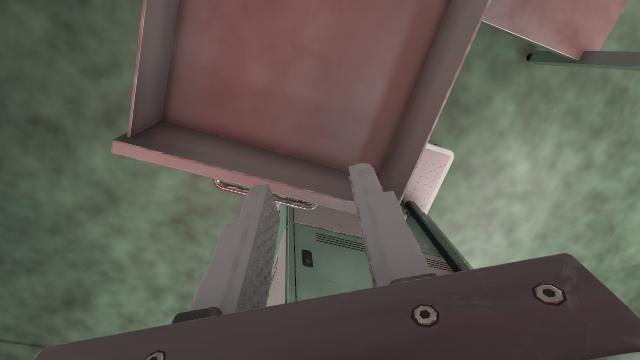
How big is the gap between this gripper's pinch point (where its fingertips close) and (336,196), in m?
0.304

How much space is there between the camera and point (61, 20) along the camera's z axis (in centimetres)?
105.1

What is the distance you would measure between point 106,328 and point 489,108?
77.56 inches

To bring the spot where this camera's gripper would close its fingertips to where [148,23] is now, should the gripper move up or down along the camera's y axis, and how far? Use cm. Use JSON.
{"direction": "up", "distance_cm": 19.0}

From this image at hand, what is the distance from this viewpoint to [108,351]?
2.55 inches

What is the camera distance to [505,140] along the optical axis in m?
1.352

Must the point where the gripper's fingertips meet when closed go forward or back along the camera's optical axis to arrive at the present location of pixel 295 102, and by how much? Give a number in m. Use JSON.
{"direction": "forward", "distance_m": 0.371}

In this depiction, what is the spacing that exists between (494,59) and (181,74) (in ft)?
3.855

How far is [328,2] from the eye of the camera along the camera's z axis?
0.474m

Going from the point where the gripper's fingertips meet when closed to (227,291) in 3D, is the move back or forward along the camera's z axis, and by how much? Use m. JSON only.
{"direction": "back", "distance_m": 0.062}

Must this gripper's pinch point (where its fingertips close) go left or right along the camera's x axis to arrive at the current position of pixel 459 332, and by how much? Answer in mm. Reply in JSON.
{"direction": "right", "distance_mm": 26}

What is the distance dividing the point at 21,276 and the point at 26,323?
266 mm

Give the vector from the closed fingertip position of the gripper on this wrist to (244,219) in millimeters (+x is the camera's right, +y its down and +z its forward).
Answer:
(-26, 9, -29)

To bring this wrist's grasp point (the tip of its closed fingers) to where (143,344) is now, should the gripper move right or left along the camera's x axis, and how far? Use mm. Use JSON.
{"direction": "left", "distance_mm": 32}

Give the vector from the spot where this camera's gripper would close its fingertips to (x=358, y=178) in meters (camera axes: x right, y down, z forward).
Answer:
(0.019, -0.007, -0.019)

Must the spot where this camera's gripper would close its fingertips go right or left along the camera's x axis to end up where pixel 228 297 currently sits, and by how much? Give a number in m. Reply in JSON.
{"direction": "left", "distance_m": 0.022}

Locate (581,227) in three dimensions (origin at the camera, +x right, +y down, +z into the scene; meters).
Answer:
(1.261, 0.229, 1.559)

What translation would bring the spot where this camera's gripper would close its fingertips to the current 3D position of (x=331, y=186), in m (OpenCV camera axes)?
(0.021, 0.004, 0.334)

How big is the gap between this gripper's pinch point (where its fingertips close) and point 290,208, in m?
0.770

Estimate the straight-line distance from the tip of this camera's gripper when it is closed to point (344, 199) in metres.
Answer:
0.307
